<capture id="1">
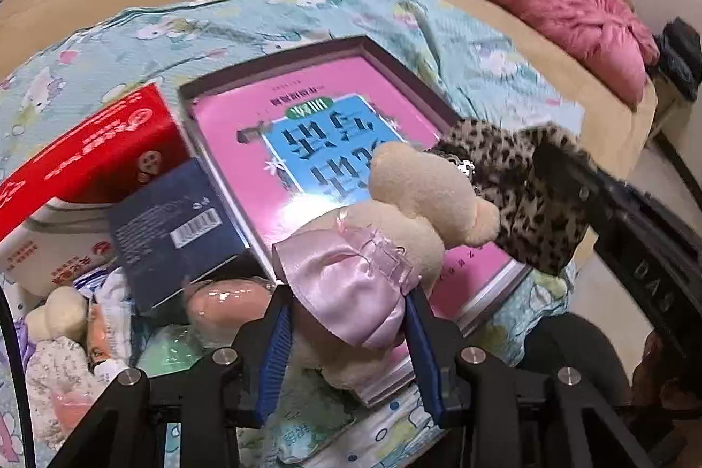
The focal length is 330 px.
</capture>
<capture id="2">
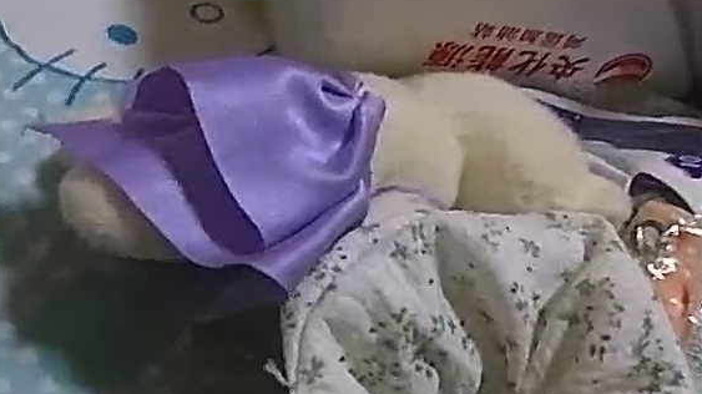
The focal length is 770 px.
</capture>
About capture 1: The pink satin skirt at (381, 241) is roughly 47 millimeters across.
